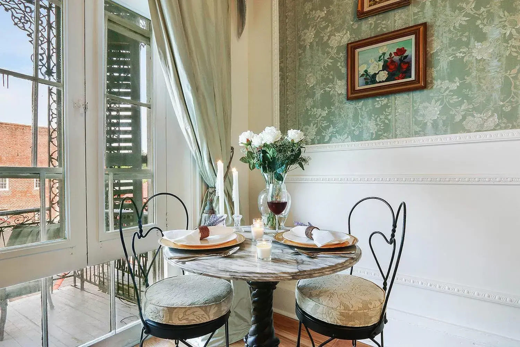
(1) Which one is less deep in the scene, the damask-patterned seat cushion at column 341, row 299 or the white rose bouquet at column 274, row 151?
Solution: the damask-patterned seat cushion
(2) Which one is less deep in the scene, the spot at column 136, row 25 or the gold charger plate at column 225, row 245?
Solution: the gold charger plate at column 225, row 245
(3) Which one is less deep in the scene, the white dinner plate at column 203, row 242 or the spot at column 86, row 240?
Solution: the white dinner plate at column 203, row 242
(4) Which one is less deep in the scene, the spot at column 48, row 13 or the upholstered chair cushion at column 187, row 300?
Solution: the upholstered chair cushion at column 187, row 300
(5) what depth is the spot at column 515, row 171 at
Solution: 153.3 cm
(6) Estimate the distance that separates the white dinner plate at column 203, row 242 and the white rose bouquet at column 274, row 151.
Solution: 49.5 cm
